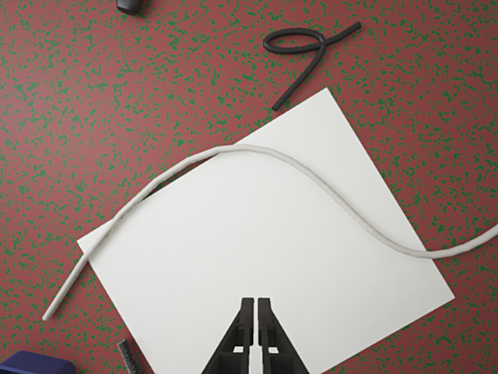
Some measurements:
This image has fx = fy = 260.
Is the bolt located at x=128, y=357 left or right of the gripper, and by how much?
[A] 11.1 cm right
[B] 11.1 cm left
[B] 11.1 cm left
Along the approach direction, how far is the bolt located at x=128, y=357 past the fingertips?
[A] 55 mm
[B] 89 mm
[B] 89 mm
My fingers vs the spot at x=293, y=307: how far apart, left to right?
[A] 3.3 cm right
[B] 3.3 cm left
[A] 3.3 cm right
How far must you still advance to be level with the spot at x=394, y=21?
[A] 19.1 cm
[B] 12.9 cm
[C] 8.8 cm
[C] 8.8 cm
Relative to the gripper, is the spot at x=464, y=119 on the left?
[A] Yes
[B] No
[B] No
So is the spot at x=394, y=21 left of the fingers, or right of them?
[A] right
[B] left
[A] right
